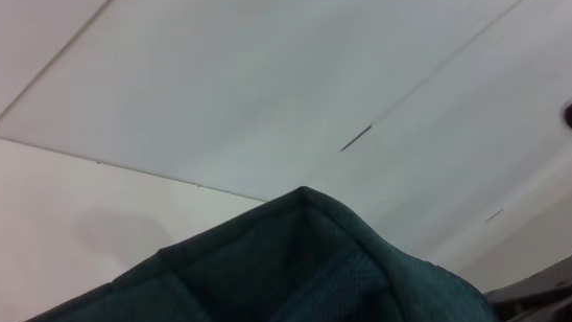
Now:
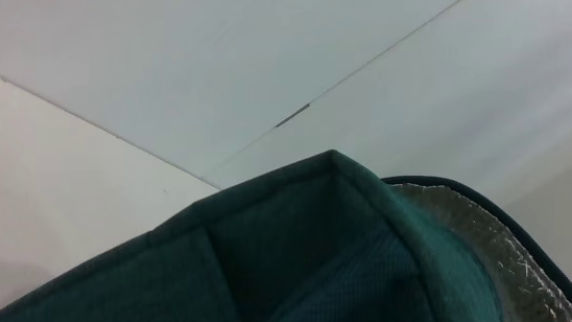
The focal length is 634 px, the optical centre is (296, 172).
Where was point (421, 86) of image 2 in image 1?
[480, 90]
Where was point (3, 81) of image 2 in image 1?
[97, 163]
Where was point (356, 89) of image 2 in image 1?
[413, 106]
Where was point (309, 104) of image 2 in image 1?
[371, 125]
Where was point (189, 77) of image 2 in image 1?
[253, 129]
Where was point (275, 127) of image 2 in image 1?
[339, 151]
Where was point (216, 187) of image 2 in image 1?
hidden
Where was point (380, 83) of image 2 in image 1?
[437, 96]
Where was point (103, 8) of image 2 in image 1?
[171, 94]
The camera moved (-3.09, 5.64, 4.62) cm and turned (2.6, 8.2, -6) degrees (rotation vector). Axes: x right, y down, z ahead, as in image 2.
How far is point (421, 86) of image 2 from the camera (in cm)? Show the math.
Match in image 1: (480, 90)
Lens distortion: small
With the camera's turn undone = (480, 90) rotated by (-2.6, -8.2, 6) degrees = (390, 135)
Shift in y = 135 − 86 = 49 px
Pixels from centre = 135 − 172 = -37 px
Depth = (focal length × move down − pixels from centre × move ahead) ÷ shift = (634 × 5.64 − (-37) × 4.62) ÷ 49 = (3575.76 − (-170.94)) ÷ 49 = 3746.7 ÷ 49 = 76.5 cm
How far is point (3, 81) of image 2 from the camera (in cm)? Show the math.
Match in image 1: (97, 163)
Lens distortion: small
With the camera's turn undone = (97, 163) rotated by (-2.6, -8.2, 6) degrees = (-7, 165)
Shift in y = 165 − 81 = 84 px
Pixels from centre = 165 − 172 = -7 px
Depth = (focal length × move down − pixels from centre × move ahead) ÷ shift = (634 × 5.64 − (-7) × 4.62) ÷ 84 = (3575.76 − (-32.34)) ÷ 84 = 3608.1 ÷ 84 = 43.0 cm
